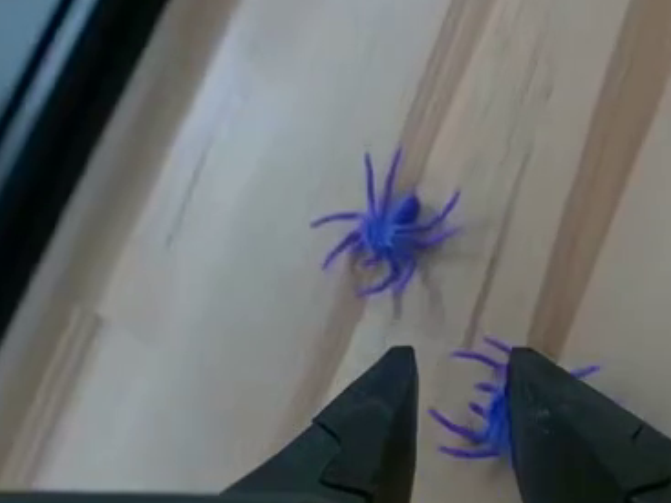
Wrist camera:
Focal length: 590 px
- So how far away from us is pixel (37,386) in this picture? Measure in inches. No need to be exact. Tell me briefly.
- Roughly 7 inches from the viewpoint.
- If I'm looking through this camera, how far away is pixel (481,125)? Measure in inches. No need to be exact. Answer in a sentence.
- The depth is 5 inches.
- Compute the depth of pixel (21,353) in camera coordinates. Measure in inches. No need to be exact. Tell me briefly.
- 7 inches, roughly.
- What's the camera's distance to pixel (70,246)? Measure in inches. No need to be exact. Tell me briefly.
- About 7 inches from the camera.
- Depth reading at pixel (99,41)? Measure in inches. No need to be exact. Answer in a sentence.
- Pixel (99,41) sits about 7 inches away.
